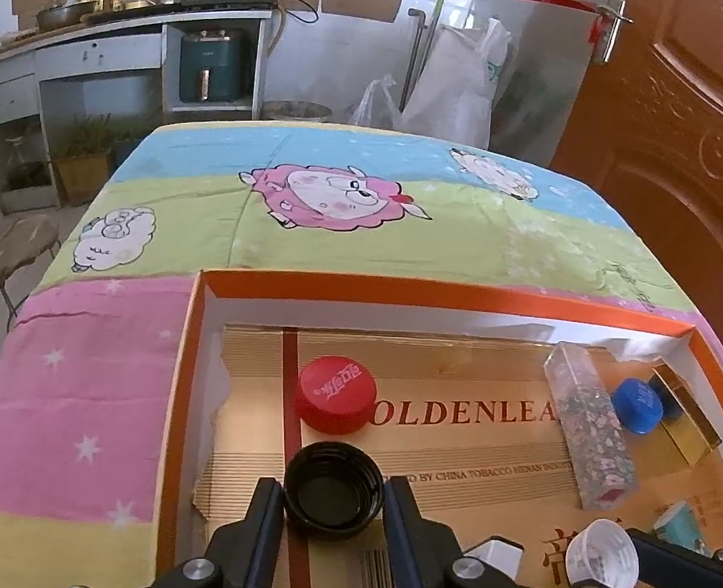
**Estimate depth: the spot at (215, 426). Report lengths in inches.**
5.4 inches

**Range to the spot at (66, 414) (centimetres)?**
12.7 centimetres

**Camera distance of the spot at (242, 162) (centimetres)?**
32.1 centimetres

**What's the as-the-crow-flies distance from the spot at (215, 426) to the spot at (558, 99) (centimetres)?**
146.0 centimetres

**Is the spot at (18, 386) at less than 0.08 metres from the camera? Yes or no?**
No

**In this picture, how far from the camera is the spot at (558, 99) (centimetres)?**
118.4 centimetres

